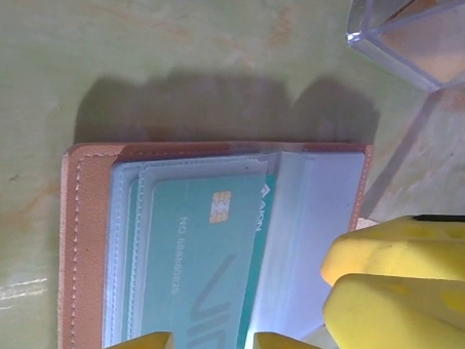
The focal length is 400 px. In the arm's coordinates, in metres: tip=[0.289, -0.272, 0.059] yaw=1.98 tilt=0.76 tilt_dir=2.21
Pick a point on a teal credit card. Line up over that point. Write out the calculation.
Teal credit card: at (193, 263)
Spot straight below the gripper: (132, 269)
Error right in the picture ~ 0.022 m
Error up in the picture ~ -0.006 m
Picture right, in the arm's axes = (cos(yaw), sin(yaw)) = (cos(1.98), sin(1.98)) = (-0.398, 0.917)
Picture up, in the arm's axes = (-sin(yaw), cos(yaw)) = (-0.917, -0.398)
Move = error right * picture right + error up * picture up = 0.022 * (-0.398, 0.917) + (-0.006) * (-0.917, -0.398) = (-0.003, 0.023) m
New position = tip + move = (0.289, -0.272) + (-0.003, 0.023) = (0.286, -0.249) m
Length of the move = sqrt((-0.003)**2 + 0.023**2) = 0.023 m
Lined up before the move (within 0.02 m)? 0.023 >= 0.02, so no
